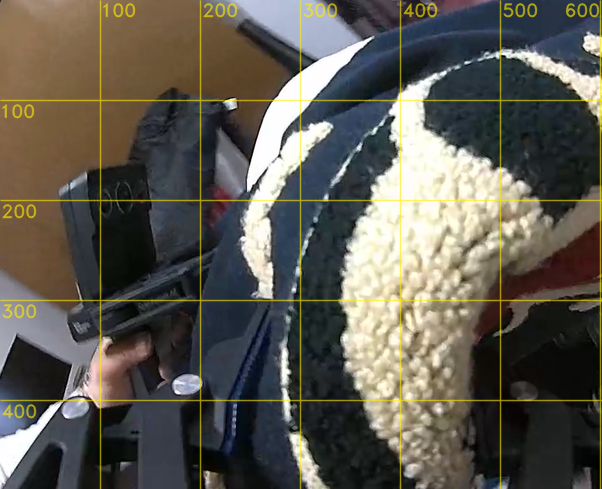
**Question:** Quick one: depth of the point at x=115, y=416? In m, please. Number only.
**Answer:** 0.08

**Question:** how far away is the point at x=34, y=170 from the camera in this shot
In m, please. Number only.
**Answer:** 1.47

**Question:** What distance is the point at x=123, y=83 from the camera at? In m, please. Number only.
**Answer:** 1.42

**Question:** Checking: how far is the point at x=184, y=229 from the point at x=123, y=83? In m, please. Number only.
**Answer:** 0.92

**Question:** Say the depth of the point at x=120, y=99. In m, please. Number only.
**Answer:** 1.44

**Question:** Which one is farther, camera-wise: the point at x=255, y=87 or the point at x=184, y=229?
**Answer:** point at x=255, y=87

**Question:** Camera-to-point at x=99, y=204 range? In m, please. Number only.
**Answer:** 0.25

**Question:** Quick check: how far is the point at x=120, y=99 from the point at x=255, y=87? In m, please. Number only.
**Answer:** 0.60

